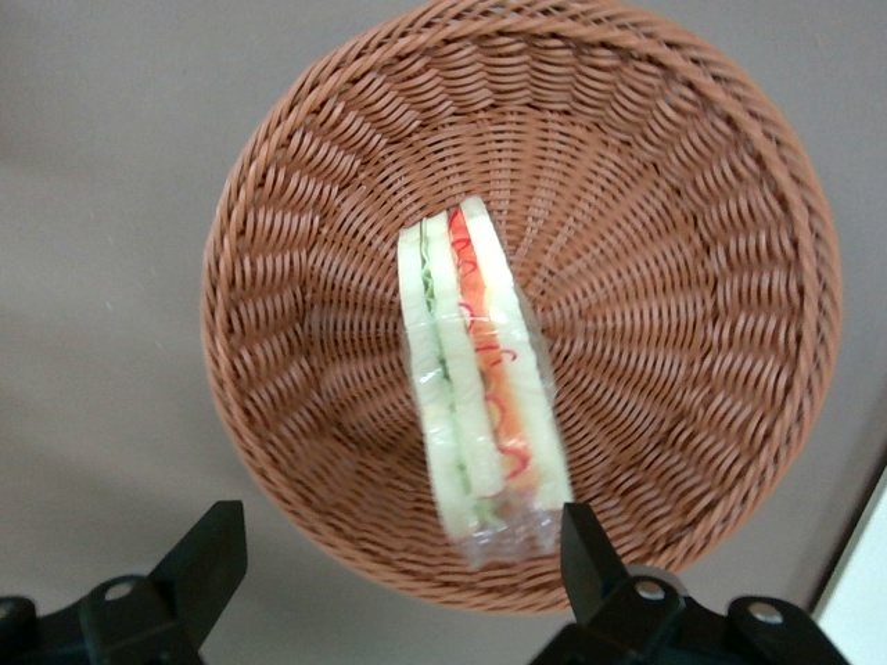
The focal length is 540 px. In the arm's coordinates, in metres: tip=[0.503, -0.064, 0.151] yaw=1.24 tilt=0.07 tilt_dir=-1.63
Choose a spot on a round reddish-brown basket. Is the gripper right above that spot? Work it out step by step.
Round reddish-brown basket: pixel (652, 193)
Where the gripper would land: (421, 462)
Error right in the image ≈ 0.108 m
Error up in the image ≈ 0.103 m
Image right, in the arm's axes = (cos(yaw), sin(yaw)) = (cos(1.24), sin(1.24)) = (0.325, 0.946)
Image up, in the arm's axes = (-sin(yaw), cos(yaw)) = (-0.946, 0.325)
Move = error right · image right + error up · image up = 0.108 · (0.325, 0.946) + 0.103 · (-0.946, 0.325) = (-0.062, 0.136) m
New position = tip + move = (0.503, -0.064) + (-0.062, 0.136) = (0.441, 0.072) m
Distance to move = √((-0.062)² + 0.136²) = 0.149 m
Lined up (within 0.02 m)? 0.149 ≥ 0.02, so no
